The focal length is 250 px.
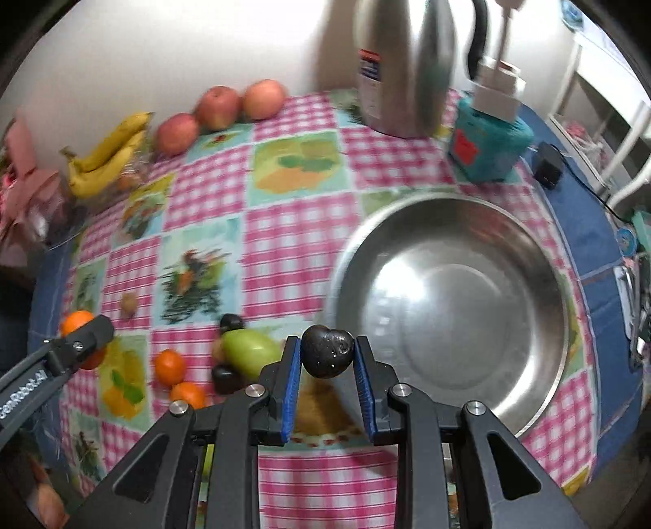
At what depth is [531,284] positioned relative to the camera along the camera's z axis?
0.614 ft

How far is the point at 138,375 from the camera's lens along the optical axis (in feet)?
0.694

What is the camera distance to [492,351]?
0.182 metres

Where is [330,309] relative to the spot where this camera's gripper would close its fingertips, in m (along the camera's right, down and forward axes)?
(0.004, -0.015, 0.053)

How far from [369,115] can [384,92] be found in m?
0.050

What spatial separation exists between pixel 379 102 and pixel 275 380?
0.314 metres

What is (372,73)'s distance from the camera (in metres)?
0.212

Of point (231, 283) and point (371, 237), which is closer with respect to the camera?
point (371, 237)

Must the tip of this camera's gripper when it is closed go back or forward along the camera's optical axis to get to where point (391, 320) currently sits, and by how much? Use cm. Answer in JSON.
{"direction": "forward", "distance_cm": 7.6}

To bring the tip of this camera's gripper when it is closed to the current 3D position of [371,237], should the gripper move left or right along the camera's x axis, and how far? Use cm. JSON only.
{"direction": "right", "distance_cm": 3.8}

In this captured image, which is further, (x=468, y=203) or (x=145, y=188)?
(x=145, y=188)

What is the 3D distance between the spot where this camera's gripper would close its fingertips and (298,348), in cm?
2.2

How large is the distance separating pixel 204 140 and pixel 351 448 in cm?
46.5

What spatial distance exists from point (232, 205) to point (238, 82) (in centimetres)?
25.3

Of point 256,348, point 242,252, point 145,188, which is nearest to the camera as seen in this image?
point 256,348

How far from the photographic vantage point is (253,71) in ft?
0.960

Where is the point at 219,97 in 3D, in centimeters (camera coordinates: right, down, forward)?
(-16.4, -28.5, 28.8)

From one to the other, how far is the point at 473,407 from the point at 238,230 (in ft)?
0.845

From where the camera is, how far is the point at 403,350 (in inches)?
7.69

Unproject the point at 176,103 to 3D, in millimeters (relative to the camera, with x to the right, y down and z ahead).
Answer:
(-268, -319, 308)

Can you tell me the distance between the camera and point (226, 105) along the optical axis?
298 millimetres

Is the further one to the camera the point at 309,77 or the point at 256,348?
the point at 309,77

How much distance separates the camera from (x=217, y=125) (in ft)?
1.050

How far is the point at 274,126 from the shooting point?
31.6cm

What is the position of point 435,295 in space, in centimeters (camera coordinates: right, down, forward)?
(9.9, 1.4, 20.8)

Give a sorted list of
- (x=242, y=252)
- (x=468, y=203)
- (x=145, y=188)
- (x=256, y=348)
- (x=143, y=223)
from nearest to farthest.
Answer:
1. (x=256, y=348)
2. (x=468, y=203)
3. (x=242, y=252)
4. (x=143, y=223)
5. (x=145, y=188)

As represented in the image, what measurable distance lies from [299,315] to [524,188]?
0.328 metres
